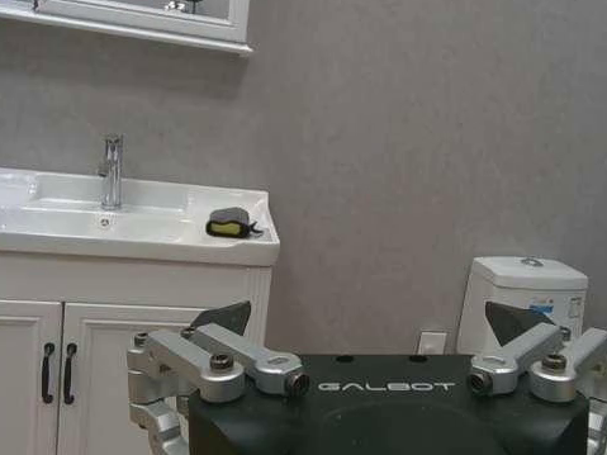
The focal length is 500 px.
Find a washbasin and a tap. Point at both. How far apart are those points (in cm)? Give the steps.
Washbasin: pixel (0, 209), depth ≈ 116.1 cm
Tap: pixel (110, 169), depth ≈ 125.1 cm
Difference across the image ≈ 24.5 cm
Depth difference = 125.1 − 116.1 = 9.0 cm
Distance = √(difference across the image² + depth difference²) = √(24.5² + 9.0²) = 26.1 cm
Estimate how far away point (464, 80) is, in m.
1.52
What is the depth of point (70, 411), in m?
0.96
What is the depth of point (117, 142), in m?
1.24
